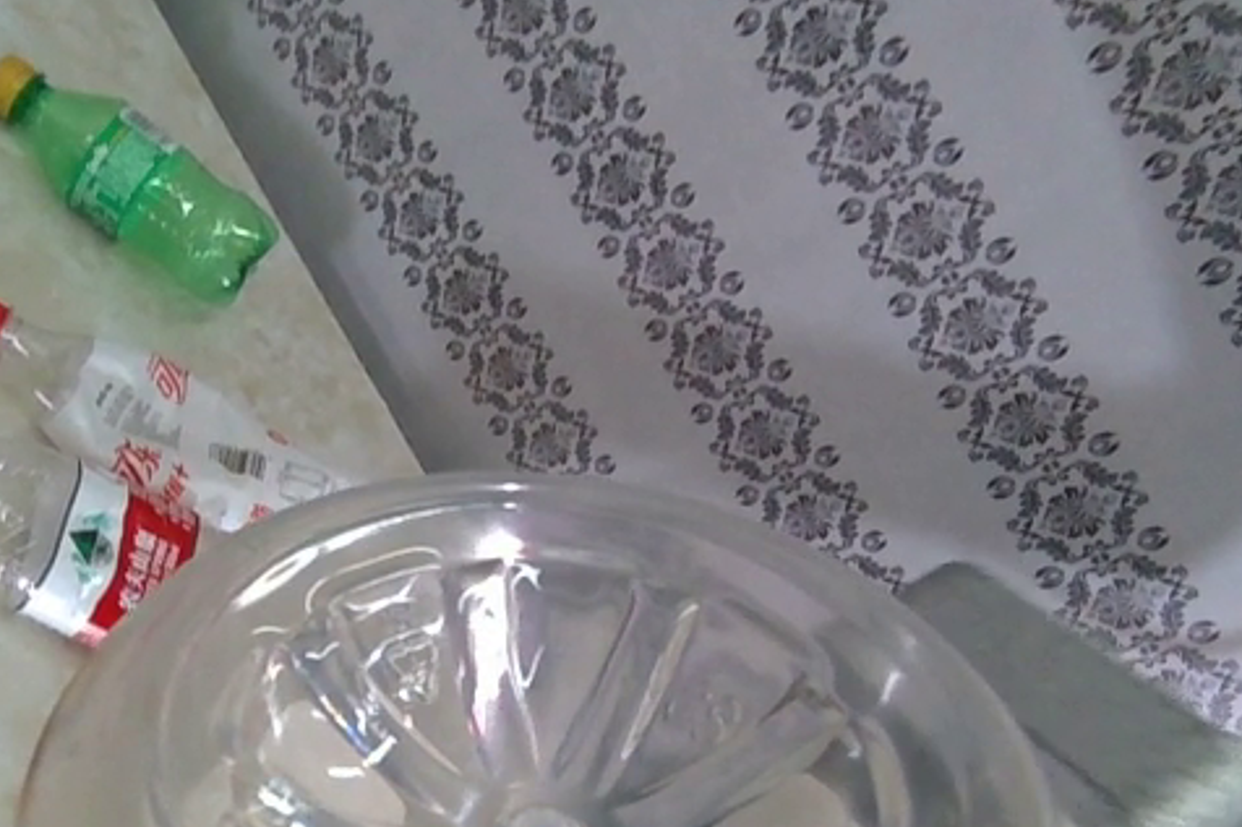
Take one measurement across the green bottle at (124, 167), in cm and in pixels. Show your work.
Actual size ≈ 5.9 cm
Edge pixels: (87, 217), (154, 128)
Size in the image = √((154 - 87)² + (217 - 128)²) = 111 px
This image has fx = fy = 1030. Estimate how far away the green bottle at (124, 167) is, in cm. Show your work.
Distance from the camera = focal length × actual size / size in the image = 1030 × 5.9 / 111 = 54.7 cm
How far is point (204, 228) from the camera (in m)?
0.549
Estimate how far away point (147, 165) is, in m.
0.527
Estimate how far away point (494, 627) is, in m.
0.099
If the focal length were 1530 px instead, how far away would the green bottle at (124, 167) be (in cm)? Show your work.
Distance from the camera = focal length × actual size / size in the image = 1530 × 5.9 / 111 = 81.3 cm
